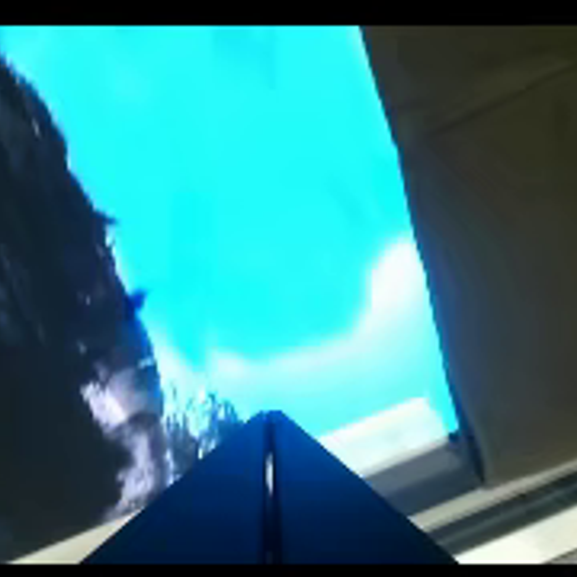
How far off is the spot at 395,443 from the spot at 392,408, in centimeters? 2.6cm
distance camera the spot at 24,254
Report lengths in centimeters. 36.5cm
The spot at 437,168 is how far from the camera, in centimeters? 38.6cm
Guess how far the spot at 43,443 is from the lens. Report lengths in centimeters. 38.4cm
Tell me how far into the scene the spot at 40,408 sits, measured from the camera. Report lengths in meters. 0.380m
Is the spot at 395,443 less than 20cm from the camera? Nope
